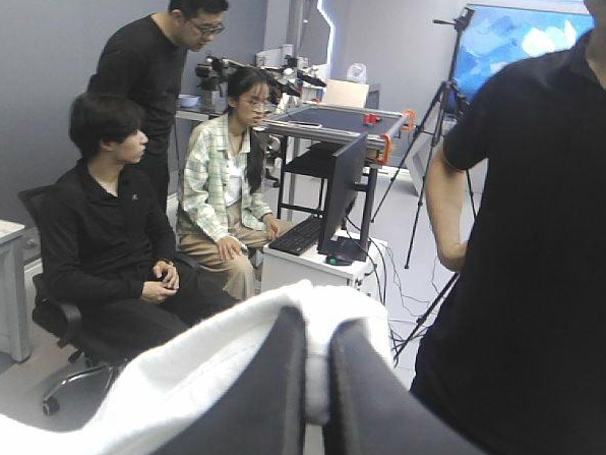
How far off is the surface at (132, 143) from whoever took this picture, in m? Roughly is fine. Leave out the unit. 1.7
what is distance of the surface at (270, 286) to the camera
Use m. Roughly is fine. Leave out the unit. 2.2
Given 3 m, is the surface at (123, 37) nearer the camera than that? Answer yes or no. Yes
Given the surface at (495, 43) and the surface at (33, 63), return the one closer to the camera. surface at (33, 63)
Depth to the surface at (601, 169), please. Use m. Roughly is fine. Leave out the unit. 0.7
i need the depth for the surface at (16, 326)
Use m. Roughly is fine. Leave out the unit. 2.2
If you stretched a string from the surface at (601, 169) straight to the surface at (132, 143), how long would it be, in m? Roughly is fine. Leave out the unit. 1.4
